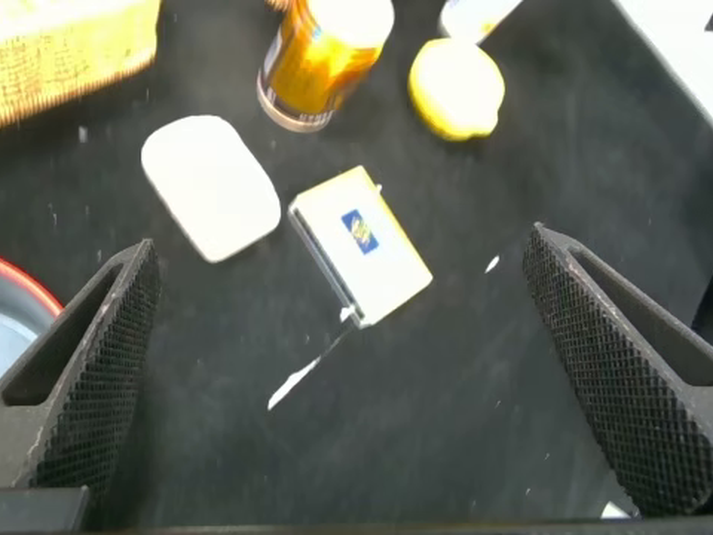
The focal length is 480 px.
<question>Is the spot at pixel (435, 390) or the spot at pixel (208, 268) the nearer one? Reply in plain English.</question>
<answer>The closer one is the spot at pixel (208, 268).</answer>
<question>Is the spot at pixel (635, 242) or the spot at pixel (692, 155) the nearer one? Reply in plain English.</question>
<answer>The closer one is the spot at pixel (635, 242).</answer>
<question>Is the spot at pixel (450, 91) or the spot at pixel (675, 153) the nearer one? Reply in plain English.</question>
<answer>The closer one is the spot at pixel (450, 91).</answer>
<question>Estimate depth: the spot at pixel (534, 42). Reply in plain English.</question>
<answer>Maybe 54.5 cm.</answer>
<question>Distance from the spot at pixel (208, 268) to the spot at pixel (534, 42)? Reply in plain English.</question>
<answer>The distance is about 45.7 cm.</answer>
<question>I'd like to know the distance between the spot at pixel (435, 390) and the spot at pixel (635, 242). Reply in plain English.</question>
<answer>approx 30.9 cm</answer>
